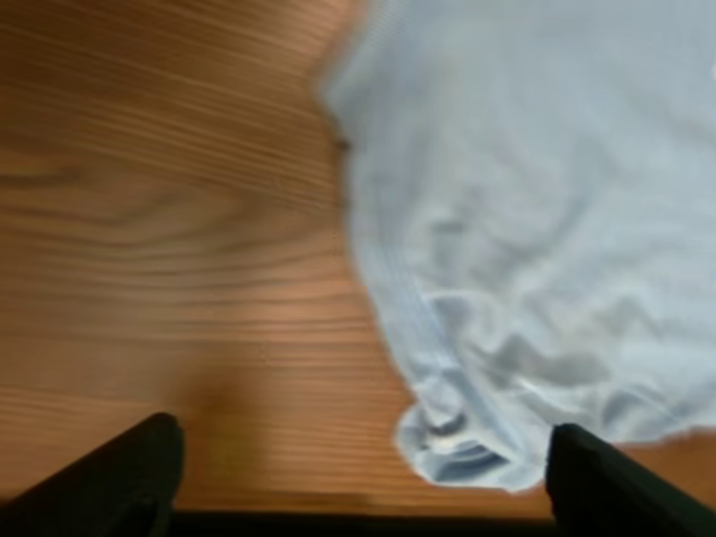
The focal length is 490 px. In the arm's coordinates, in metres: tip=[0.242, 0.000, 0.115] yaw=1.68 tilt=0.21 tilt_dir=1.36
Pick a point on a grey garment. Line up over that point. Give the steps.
Grey garment: at (594, 173)
Where the gripper would land: (308, 199)
Error right in the image: about 0.132 m
Error up in the image: about 0.005 m
Image right, in the arm's axes = (cos(yaw), sin(yaw)) = (cos(1.68), sin(1.68)) = (-0.109, 0.994)
Image up, in the arm's axes = (-sin(yaw), cos(yaw)) = (-0.994, -0.109)
Move = error right * image right + error up * image up = 0.132 * (-0.109, 0.994) + 0.005 * (-0.994, -0.109) = (-0.019, 0.131) m
New position = tip + move = (0.242, 0.000) + (-0.019, 0.131) = (0.223, 0.131) m
Distance to move = sqrt((-0.019)^2 + 0.131^2) = 0.132 m
Lined up before moving (within 0.02 m)? 0.132 >= 0.02, so no
